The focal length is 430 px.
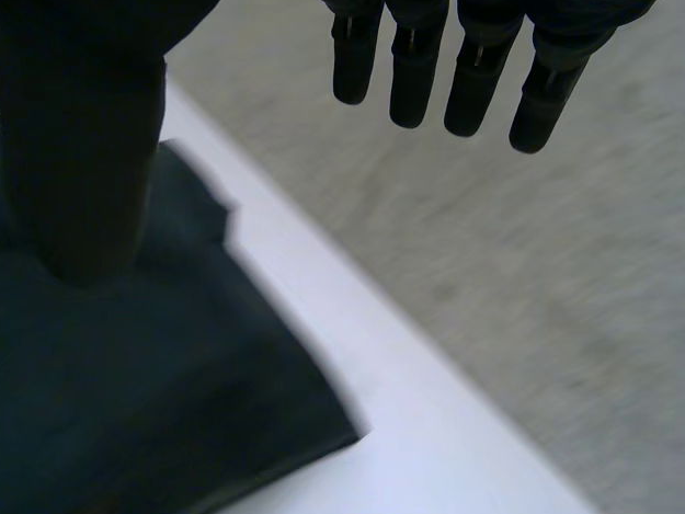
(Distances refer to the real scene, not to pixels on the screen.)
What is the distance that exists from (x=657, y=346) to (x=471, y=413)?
23.7 cm

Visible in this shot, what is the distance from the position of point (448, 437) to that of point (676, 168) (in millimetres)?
409

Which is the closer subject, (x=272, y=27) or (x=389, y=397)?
(x=389, y=397)

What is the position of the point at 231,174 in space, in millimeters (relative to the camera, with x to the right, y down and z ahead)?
(-177, -131, 688)

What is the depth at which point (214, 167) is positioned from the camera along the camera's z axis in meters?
0.68

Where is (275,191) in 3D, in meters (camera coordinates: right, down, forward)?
(-0.111, -0.110, 0.720)

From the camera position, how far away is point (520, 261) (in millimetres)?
571

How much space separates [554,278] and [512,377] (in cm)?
14.9

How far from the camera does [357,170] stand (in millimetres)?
660

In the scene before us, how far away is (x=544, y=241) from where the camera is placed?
1.819 ft

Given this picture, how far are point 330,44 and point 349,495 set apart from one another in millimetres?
606

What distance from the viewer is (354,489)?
424 millimetres

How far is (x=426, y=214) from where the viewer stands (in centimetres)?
62.0

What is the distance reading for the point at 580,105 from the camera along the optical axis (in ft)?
1.70

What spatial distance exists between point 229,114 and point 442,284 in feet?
1.53

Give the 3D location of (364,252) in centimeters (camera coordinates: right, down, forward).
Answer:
(3.4, -0.7, 67.2)

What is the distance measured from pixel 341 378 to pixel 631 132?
0.44 m

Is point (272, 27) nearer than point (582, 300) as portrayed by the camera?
No

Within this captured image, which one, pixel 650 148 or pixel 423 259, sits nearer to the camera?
pixel 650 148

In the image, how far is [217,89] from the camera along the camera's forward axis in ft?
2.50

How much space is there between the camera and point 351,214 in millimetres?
674
